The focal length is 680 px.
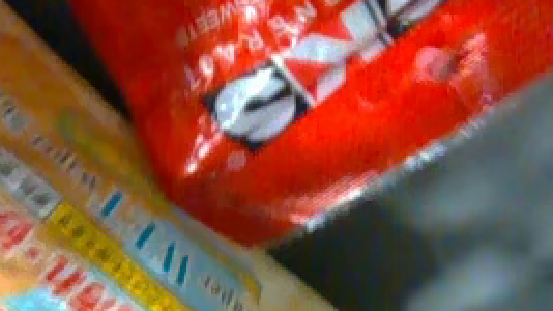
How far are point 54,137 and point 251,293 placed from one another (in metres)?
0.05

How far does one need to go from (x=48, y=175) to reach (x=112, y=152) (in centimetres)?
1.4

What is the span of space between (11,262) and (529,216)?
0.12 m

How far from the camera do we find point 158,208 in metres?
0.13

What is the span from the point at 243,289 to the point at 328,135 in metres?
0.04

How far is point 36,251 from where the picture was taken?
0.394 ft

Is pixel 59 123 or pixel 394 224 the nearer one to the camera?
pixel 59 123

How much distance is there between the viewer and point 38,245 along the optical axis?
0.393 ft

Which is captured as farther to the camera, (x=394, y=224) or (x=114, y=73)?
(x=394, y=224)

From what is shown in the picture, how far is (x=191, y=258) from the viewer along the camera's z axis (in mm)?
134

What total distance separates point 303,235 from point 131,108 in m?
0.06

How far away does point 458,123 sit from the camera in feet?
0.43

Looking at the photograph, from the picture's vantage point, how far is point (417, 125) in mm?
131

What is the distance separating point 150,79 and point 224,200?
0.03m

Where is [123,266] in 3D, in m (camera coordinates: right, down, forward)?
(-0.029, 0.021, 0.126)

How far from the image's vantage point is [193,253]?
0.13 m

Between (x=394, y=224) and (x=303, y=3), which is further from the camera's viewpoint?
(x=394, y=224)

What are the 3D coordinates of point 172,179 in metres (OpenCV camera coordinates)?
(-0.021, 0.005, 0.132)

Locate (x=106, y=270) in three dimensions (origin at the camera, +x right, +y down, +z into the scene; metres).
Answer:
(-0.032, 0.022, 0.124)

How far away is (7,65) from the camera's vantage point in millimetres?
122

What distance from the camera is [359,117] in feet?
0.42
